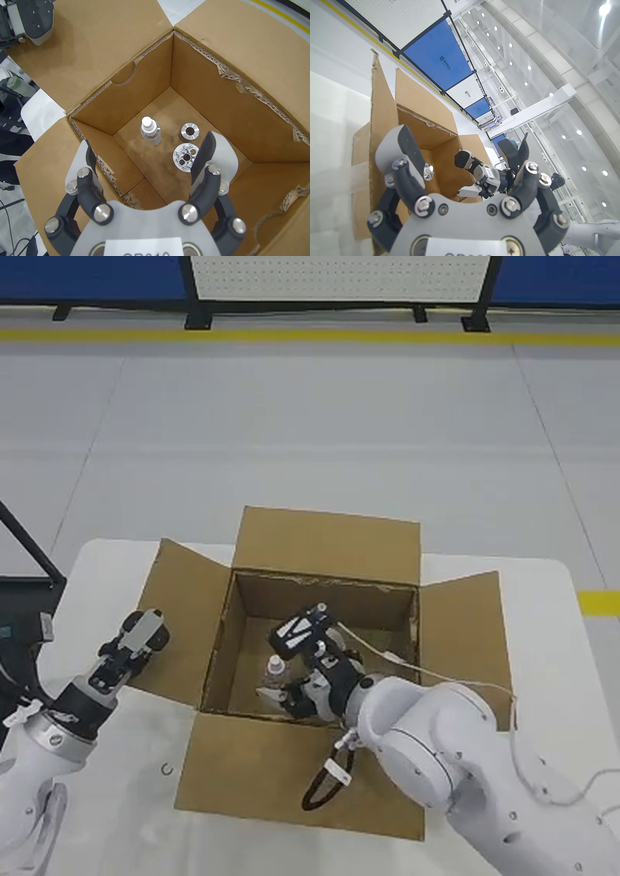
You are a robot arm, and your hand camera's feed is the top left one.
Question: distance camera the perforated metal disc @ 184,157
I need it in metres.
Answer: Somewhere near 0.235 m.

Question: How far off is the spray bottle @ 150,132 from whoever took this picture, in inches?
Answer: 7.5 in or so.

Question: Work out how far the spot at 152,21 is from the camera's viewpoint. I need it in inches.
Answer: It's about 7.0 in away.

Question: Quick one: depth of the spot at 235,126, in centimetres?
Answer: The spot at 235,126 sits about 22.9 cm away.

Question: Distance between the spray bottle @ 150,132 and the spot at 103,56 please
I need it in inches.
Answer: I'd say 5.5 in.

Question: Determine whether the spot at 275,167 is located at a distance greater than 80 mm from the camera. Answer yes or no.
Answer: yes

